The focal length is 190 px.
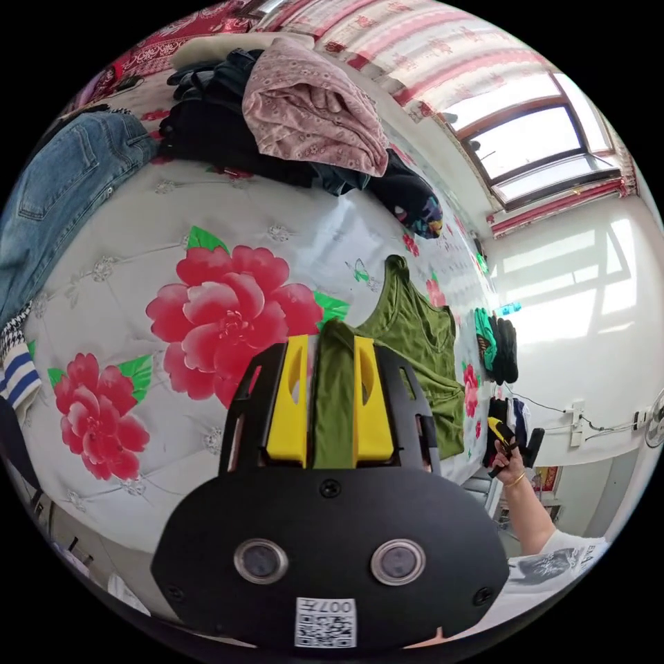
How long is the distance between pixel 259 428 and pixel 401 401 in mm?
60

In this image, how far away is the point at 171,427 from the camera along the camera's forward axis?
133 millimetres

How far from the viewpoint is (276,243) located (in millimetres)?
238

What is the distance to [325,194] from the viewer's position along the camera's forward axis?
32.1 centimetres

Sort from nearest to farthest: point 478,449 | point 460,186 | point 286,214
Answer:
point 286,214, point 478,449, point 460,186

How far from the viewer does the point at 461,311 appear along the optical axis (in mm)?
647

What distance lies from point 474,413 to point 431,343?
429 mm

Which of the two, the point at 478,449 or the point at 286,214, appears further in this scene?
the point at 478,449

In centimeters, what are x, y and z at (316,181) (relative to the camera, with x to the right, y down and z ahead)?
(-3.7, -30.8, 31.3)

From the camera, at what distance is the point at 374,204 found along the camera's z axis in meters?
0.420

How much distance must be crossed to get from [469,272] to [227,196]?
1.170 meters

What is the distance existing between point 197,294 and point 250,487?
0.640 feet

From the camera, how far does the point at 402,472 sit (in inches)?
1.94

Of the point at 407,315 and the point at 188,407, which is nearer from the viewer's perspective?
the point at 188,407

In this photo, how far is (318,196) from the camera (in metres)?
0.307

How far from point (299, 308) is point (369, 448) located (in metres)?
0.201

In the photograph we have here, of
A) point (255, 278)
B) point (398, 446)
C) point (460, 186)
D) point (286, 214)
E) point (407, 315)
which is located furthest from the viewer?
point (460, 186)

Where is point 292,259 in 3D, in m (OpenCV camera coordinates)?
(-0.058, -0.105, 0.249)

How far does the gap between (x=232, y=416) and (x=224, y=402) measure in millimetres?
123

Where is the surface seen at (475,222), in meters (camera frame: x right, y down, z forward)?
(1.335, -1.088, 1.363)

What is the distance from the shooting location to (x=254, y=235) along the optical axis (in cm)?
22.1

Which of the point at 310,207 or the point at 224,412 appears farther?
the point at 310,207

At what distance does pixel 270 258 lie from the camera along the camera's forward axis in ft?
0.750
